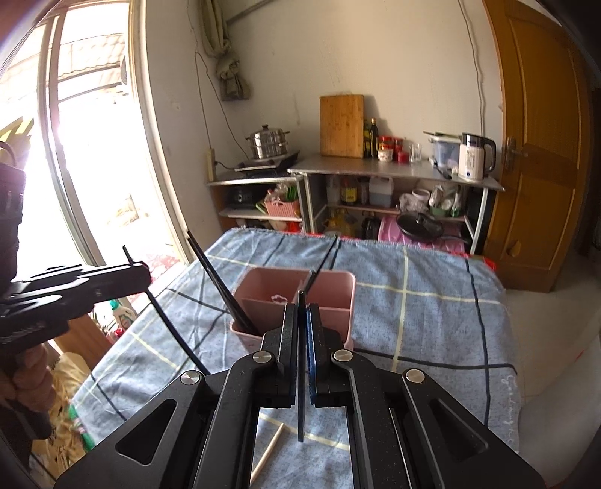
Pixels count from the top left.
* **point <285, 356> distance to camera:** 3in.
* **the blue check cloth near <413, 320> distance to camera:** 14in.
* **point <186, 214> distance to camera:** 56in.
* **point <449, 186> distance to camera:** 46in.
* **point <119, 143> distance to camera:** 87in.
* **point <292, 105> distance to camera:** 57in.
